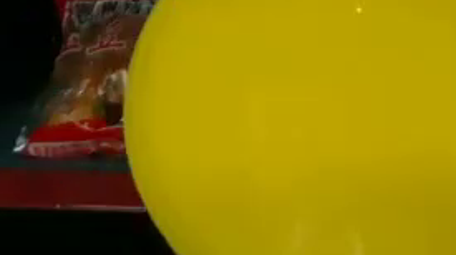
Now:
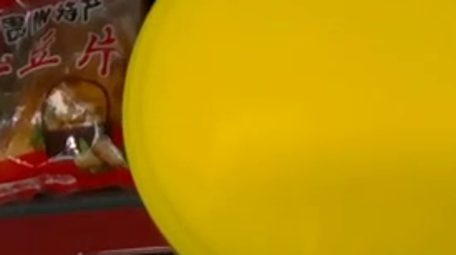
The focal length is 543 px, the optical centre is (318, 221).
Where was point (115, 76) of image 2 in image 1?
hidden
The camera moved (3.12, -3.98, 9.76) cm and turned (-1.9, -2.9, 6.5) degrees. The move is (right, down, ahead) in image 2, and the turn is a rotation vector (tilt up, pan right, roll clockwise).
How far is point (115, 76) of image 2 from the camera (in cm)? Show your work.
Match in image 1: hidden, so can't triangulate
Estimated depth ≈ 46.3 cm
